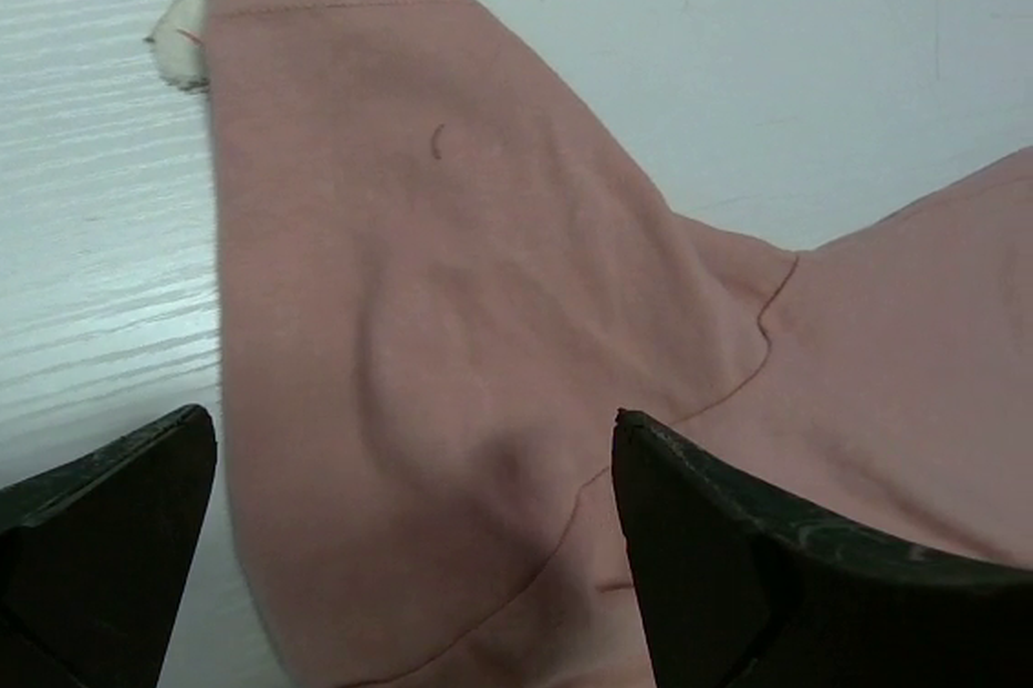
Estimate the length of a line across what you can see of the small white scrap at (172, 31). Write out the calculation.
Real size ≈ 1.2 cm
Edges: (152, 31), (201, 31)
Size in the image = 201 - 152 = 49 px
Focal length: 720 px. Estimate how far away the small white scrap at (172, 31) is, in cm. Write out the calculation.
Depth = focal length * real size / size in the image = 720 * 1.2 / 49 = 17.6 cm
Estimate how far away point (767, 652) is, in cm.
7.8
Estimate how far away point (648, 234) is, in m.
0.196
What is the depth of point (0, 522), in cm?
8.5
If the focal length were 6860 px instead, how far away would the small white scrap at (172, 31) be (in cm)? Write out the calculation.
Depth = focal length * real size / size in the image = 6860 * 1.2 / 49 = 168.0 cm
